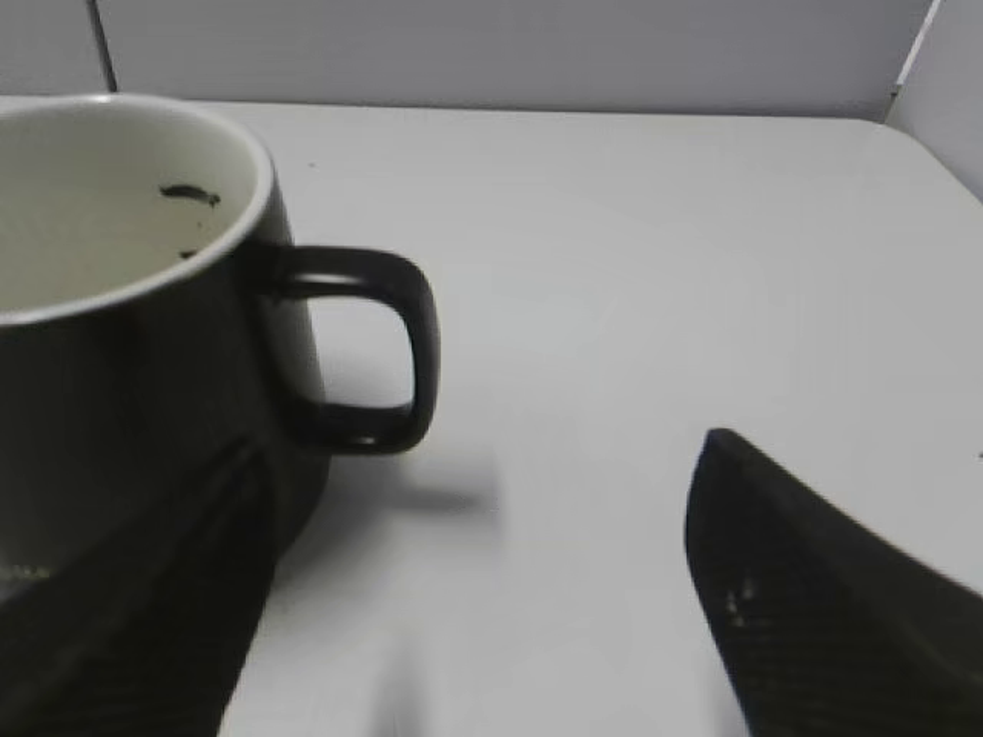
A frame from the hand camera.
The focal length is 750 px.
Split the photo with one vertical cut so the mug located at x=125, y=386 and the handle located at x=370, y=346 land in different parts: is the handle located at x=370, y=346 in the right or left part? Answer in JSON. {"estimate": "right"}
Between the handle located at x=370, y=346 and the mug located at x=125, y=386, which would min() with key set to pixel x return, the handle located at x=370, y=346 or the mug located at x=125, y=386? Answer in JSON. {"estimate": "the mug"}
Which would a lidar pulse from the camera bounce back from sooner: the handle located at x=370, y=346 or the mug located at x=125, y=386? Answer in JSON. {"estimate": "the mug"}
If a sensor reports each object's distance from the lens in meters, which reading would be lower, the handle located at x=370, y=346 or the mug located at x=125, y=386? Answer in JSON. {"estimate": "the mug"}
